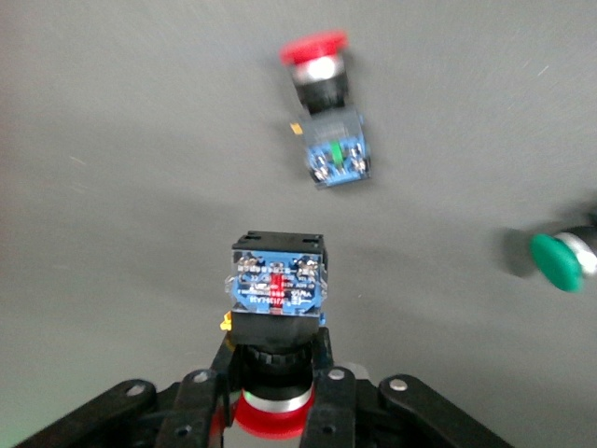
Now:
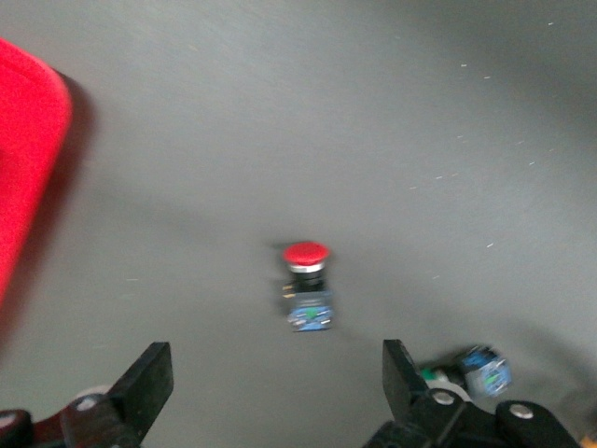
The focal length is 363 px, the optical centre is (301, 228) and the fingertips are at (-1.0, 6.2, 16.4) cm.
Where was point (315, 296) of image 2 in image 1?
[338, 121]
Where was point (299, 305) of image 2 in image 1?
[318, 142]
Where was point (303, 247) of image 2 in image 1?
[308, 40]
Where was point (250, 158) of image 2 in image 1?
out of view
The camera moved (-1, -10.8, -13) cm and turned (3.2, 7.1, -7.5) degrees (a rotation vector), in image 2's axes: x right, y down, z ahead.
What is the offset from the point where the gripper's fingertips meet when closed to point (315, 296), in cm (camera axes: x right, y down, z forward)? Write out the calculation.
In image 1: (338, 121)
Lens distortion: small
Without the rotation = (338, 121) rotated by (-3.2, -7.1, 7.5) degrees = (305, 146)
Parallax in y = 146 - 296 = -150 px
Pixels from centre = 146 - 228 = -82 px
Depth = (focal length * move down - pixels from centre * move ahead) / parallax = (363 * (-10.8) - (-82) * (-13)) / (-150) = (-3920.4 - 1066) / (-150) = -4986.4 / (-150) = 33.2 cm
Right of the camera = (x - centre x) * depth / focal length = (315 - 301) * 33.2 / 363 = 1.3 cm
Down from the camera = (y - centre y) * depth / focal length = (296 - 228) * 33.2 / 363 = 6.2 cm
From the fingertips = (right, down, depth) - fingertips = (1.3, 6.2, 33.2) - (-1.0, 6.2, 16.4) = (2.3, 0.0, 16.8) cm
Would the fingertips close on that exact spot? no
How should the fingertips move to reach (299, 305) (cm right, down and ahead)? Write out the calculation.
In image 1: (318, 142)
Lens distortion: small
Without the rotation = (318, 142) rotated by (-3.2, -7.1, 7.5) degrees = (283, 163)
Parallax in y = 163 - 305 = -142 px
Pixels from centre = 163 - 228 = -65 px
Depth = (focal length * move down - pixels from centre * move ahead) / parallax = (363 * (-10.8) - (-65) * (-13)) / (-142) = (-3920.4 - 845) / (-142) = -4765.4 / (-142) = 33.6 cm
Right of the camera = (x - centre x) * depth / focal length = (299 - 301) * 33.6 / 363 = -0.2 cm
Down from the camera = (y - centre y) * depth / focal length = (305 - 228) * 33.6 / 363 = 7.1 cm
From the fingertips = (right, down, depth) - fingertips = (-0.2, 7.1, 33.6) - (-1.0, 6.2, 16.4) = (0.8, 0.9, 17.2) cm
Would the fingertips close on that exact spot? no
